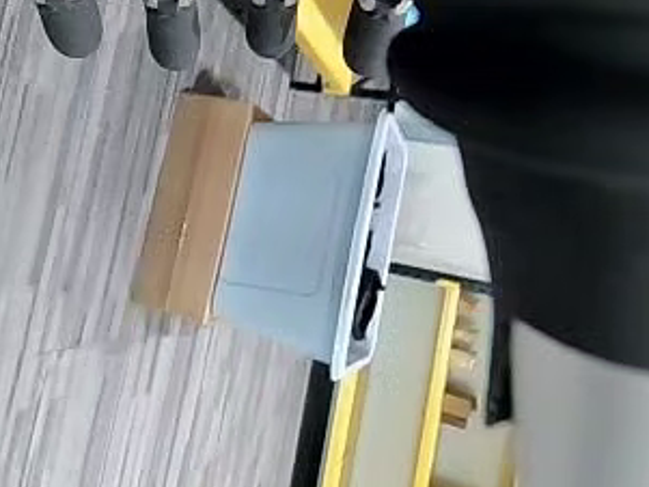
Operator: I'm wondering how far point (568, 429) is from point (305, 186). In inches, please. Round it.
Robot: About 41 inches.
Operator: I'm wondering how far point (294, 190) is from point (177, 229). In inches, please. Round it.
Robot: About 8 inches.
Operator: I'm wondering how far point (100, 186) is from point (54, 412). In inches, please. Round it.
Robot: About 14 inches.
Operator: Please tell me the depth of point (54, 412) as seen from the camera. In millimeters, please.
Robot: About 1001 millimeters.
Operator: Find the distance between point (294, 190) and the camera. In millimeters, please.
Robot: About 1111 millimeters.
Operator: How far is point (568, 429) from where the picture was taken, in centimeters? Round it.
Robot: About 7 centimeters.
